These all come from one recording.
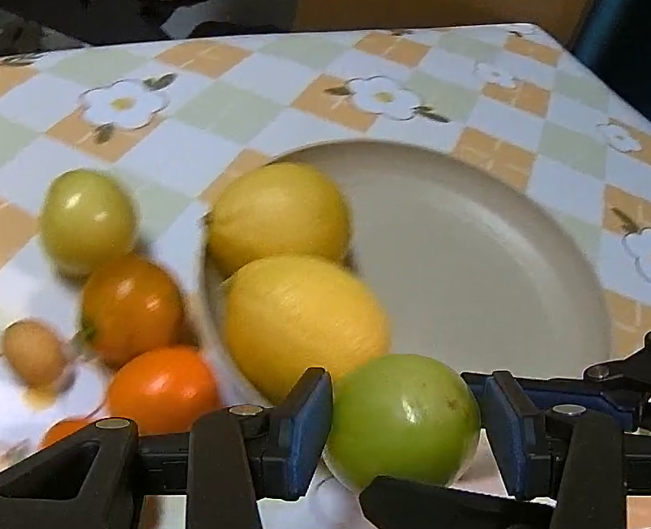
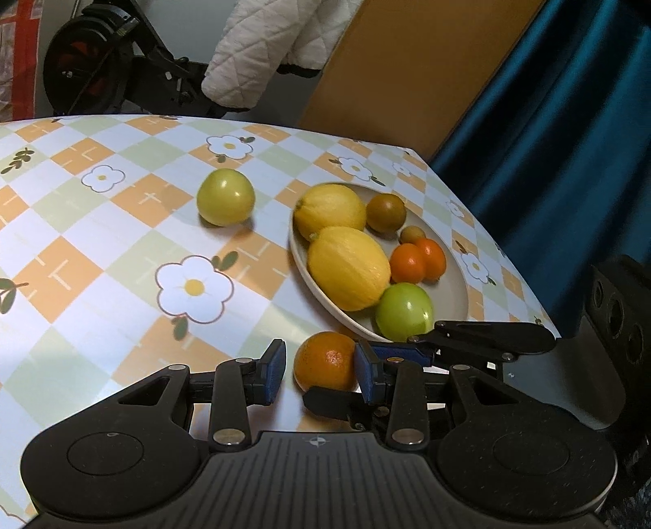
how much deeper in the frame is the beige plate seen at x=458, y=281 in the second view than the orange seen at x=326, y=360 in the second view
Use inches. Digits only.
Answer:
5.5
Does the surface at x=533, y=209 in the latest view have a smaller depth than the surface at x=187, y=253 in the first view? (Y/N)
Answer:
N
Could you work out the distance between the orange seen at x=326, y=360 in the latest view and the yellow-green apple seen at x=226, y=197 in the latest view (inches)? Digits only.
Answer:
5.4
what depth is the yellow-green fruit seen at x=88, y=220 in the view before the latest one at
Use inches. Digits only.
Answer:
9.5
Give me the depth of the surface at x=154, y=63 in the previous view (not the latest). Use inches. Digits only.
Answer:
15.5
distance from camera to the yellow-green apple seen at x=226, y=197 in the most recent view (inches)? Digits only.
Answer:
8.4
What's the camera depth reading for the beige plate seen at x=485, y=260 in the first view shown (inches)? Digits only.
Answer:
12.1
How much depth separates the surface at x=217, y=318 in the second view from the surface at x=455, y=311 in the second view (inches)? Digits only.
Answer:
3.2
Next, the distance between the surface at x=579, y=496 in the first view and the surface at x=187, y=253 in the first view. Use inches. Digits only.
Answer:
9.4
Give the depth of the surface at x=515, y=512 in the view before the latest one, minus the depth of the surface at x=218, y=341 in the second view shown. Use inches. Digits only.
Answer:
-2.5
